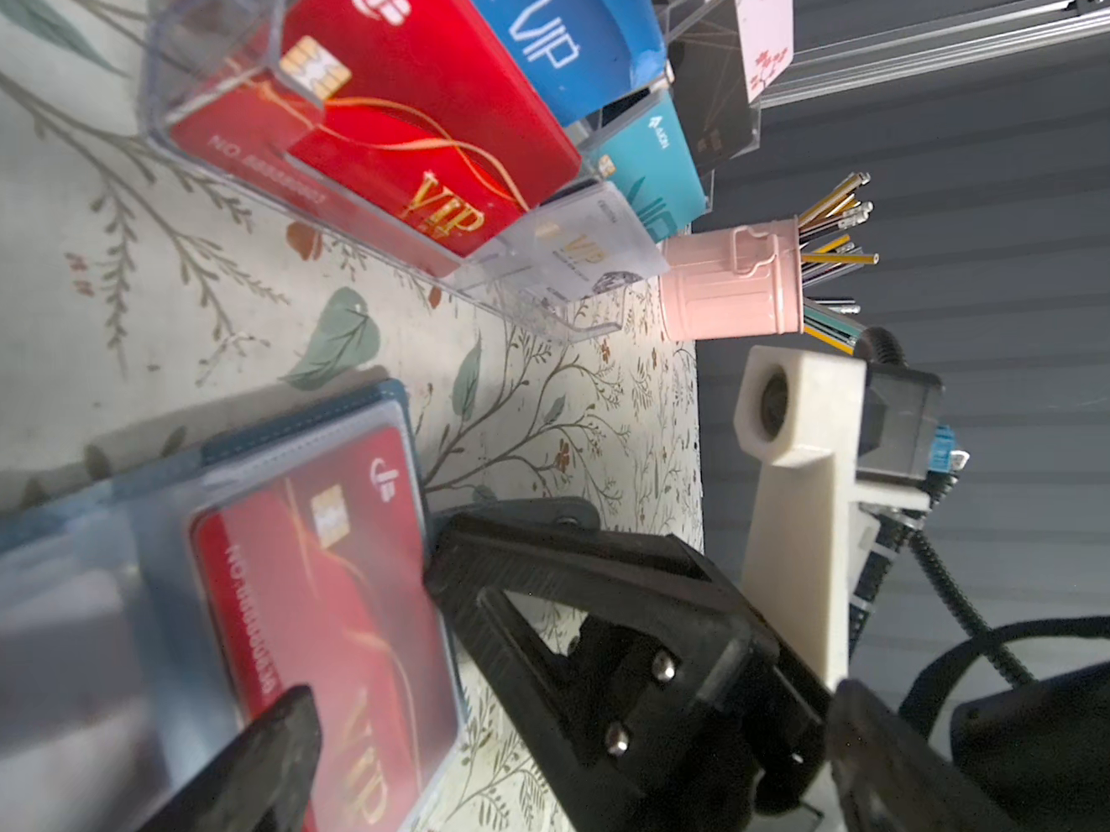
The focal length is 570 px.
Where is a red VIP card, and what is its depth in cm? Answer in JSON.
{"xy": [310, 552], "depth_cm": 11.6}
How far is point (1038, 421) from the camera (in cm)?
59.4
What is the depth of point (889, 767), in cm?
7.6
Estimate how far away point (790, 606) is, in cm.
16.5
